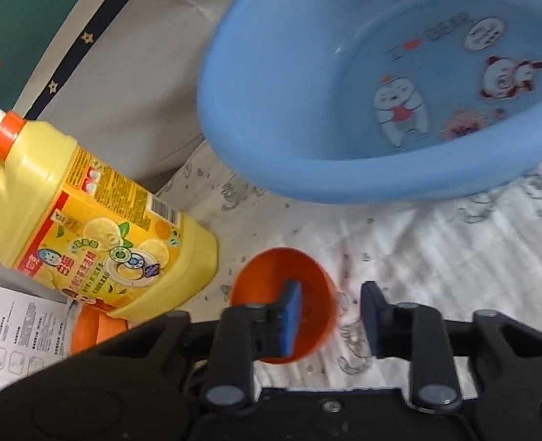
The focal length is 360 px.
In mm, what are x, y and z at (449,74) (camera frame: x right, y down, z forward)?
(120, -101, 214)

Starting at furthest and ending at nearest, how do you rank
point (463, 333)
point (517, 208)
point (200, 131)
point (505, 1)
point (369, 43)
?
point (200, 131), point (369, 43), point (505, 1), point (517, 208), point (463, 333)

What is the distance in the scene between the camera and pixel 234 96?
0.212m

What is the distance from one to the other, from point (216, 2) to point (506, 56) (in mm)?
251

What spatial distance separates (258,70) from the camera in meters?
0.238

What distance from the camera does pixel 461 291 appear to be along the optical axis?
16.1cm

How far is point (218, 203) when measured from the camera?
32.4cm

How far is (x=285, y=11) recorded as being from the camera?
253 millimetres

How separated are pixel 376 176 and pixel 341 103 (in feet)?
0.570

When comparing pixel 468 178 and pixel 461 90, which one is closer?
pixel 468 178

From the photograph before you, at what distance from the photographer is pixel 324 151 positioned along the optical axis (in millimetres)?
231

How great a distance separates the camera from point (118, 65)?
1.087 feet

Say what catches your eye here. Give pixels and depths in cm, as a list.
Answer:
- basin (414, 50): 24.0 cm

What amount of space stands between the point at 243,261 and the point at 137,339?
0.191m

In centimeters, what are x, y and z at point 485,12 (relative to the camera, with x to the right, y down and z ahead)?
(15.9, -16.0, 20.8)

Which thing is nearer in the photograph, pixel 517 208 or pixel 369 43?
pixel 517 208

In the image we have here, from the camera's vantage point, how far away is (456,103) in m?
0.202

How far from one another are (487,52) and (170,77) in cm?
28.3
